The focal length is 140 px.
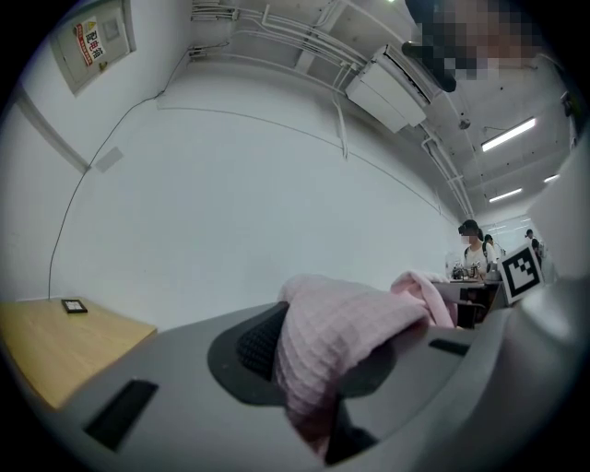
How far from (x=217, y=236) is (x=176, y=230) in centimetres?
20.8

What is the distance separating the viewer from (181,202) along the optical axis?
57.1 centimetres

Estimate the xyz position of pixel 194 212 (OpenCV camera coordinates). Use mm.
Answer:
(-497, -113, 590)

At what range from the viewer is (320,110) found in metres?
1.03

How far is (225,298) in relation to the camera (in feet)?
1.92

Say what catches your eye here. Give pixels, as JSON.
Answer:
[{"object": "wall notice", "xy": [93, 41]}]

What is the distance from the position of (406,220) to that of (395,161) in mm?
757

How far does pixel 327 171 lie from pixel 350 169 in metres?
0.24

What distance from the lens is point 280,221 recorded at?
0.74 metres

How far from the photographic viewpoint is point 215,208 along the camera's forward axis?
630 millimetres

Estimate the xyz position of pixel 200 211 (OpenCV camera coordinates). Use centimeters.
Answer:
(-46.7, -11.8, 60.3)

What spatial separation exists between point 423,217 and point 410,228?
489mm

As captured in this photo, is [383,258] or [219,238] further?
[383,258]

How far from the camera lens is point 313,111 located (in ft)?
3.26

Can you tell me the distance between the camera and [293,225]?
76.0 cm

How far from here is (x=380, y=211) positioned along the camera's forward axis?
3.407ft

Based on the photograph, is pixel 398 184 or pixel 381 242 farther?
pixel 398 184

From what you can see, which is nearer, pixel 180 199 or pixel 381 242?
pixel 180 199
